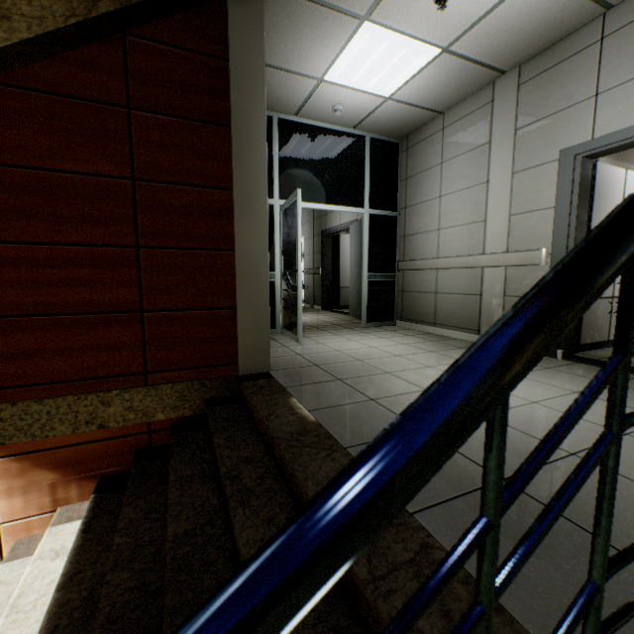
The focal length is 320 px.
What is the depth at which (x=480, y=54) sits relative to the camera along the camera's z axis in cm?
347

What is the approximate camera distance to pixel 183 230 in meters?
2.57

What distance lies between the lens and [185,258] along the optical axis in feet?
8.52

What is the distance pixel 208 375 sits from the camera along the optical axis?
277 centimetres

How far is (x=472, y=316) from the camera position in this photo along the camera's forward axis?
4414 millimetres

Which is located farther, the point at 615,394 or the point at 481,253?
the point at 481,253

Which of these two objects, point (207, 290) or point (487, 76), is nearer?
point (207, 290)

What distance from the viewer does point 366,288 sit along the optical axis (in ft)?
18.4

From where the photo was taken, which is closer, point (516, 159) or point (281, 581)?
point (281, 581)

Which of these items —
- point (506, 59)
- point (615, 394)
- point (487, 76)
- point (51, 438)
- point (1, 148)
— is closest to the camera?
point (615, 394)

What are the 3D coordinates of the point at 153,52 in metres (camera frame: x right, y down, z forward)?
(-1.22, -1.97, 2.36)

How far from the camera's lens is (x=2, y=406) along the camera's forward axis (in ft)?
7.22

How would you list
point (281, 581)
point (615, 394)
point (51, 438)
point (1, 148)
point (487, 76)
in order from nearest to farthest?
1. point (281, 581)
2. point (615, 394)
3. point (1, 148)
4. point (51, 438)
5. point (487, 76)

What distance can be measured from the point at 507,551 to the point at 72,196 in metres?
3.10

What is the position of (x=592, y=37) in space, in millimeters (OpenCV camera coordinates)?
(2635, -2673, 3027)

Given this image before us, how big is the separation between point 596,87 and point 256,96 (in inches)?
126

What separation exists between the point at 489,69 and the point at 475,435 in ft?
13.8

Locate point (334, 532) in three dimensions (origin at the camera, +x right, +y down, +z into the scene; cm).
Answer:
(1, 18, 27)

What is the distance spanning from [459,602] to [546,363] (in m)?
3.14

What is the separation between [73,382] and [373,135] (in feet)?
17.7

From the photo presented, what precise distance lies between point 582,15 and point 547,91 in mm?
600

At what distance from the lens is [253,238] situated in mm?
2766

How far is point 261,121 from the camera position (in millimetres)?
2689
